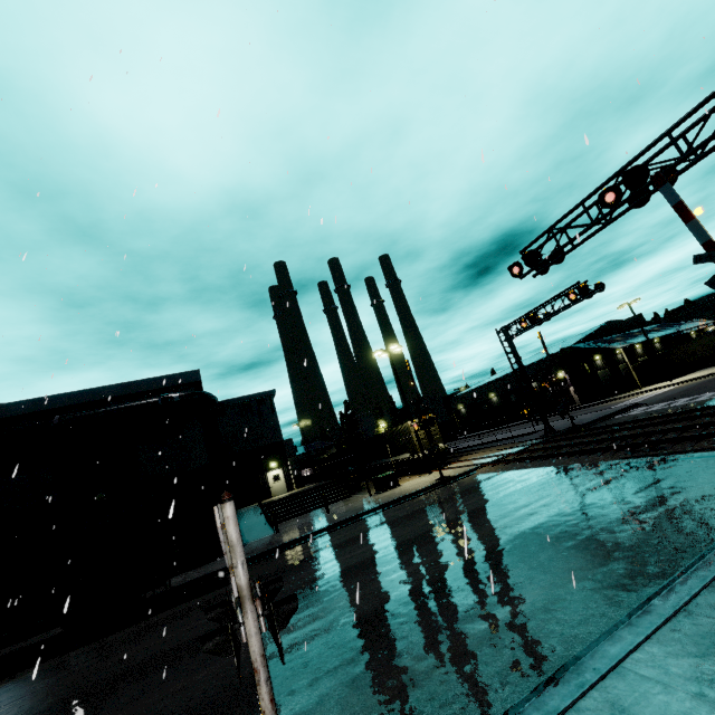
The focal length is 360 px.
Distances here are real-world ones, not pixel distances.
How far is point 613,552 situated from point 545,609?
7.21ft

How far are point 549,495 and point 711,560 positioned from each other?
723 centimetres

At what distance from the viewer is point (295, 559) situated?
14.4 meters

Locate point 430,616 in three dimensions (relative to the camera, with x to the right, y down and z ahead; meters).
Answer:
(1.35, 4.78, 6.60)

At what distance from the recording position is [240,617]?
2400mm

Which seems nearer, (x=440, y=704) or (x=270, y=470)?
(x=440, y=704)

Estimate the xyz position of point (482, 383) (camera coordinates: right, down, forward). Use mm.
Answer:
(23411, 4934, 67188)

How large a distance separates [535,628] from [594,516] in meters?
4.79

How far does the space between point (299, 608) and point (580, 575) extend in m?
6.53

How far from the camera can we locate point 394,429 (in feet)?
102

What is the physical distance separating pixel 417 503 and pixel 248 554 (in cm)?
856

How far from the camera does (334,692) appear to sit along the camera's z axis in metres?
5.31

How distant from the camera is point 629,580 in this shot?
5730 mm

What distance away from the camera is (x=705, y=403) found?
20.0 metres

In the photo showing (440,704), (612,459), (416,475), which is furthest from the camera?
(416,475)

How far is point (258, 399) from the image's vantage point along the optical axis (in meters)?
53.5

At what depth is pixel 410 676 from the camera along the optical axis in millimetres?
5113

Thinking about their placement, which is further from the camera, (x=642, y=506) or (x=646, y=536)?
(x=642, y=506)

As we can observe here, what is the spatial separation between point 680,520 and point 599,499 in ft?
9.21

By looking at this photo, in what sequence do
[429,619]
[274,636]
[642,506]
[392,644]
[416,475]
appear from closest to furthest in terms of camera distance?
1. [274,636]
2. [392,644]
3. [429,619]
4. [642,506]
5. [416,475]

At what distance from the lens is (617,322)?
55125 mm

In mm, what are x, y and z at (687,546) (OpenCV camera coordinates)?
(5685, 3261, 6156)

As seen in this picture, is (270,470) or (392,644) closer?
(392,644)
